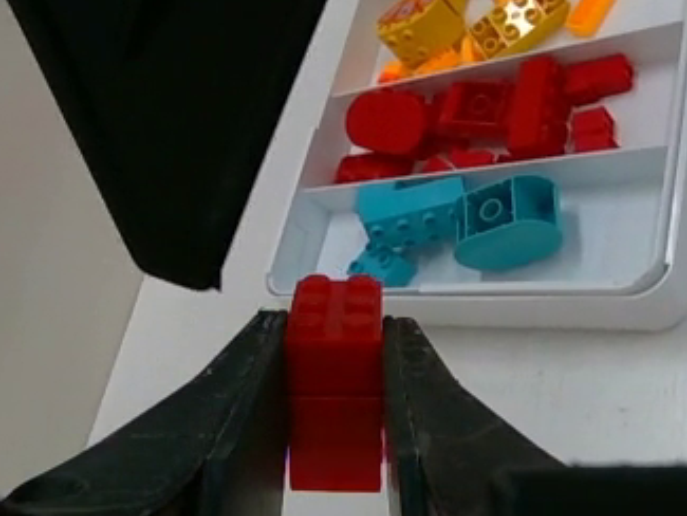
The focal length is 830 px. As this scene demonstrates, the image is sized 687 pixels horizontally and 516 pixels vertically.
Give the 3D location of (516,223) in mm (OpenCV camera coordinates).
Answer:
(92, -19, 438)

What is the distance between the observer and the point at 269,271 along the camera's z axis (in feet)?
1.81

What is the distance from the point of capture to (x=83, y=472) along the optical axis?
0.264 ft

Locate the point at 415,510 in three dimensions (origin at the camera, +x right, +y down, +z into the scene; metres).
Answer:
(0.003, 0.012, 0.040)

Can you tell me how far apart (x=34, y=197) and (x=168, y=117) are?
559 millimetres

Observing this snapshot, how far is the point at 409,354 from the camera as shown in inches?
4.73

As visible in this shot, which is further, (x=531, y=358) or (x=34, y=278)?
(x=34, y=278)

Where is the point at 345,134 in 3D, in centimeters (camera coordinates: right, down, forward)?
(0.2, -9.1, 60.7)

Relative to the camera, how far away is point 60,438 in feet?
2.11

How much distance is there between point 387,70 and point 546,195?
0.20m

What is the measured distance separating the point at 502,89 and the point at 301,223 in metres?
0.17

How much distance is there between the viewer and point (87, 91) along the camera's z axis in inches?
4.59

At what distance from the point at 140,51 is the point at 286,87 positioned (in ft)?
0.07

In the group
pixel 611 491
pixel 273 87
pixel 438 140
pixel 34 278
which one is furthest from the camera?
pixel 34 278

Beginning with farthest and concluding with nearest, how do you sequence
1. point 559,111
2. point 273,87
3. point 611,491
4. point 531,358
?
point 559,111 → point 531,358 → point 273,87 → point 611,491

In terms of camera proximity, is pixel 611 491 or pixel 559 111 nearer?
pixel 611 491

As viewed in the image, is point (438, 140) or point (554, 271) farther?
point (438, 140)

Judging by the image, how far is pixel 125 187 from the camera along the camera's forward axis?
12.1 centimetres

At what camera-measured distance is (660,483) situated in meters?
0.03

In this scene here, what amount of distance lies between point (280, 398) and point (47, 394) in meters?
0.58

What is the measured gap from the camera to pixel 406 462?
0.273 ft

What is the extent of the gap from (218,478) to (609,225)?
404mm

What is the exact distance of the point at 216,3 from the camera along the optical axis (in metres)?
0.12
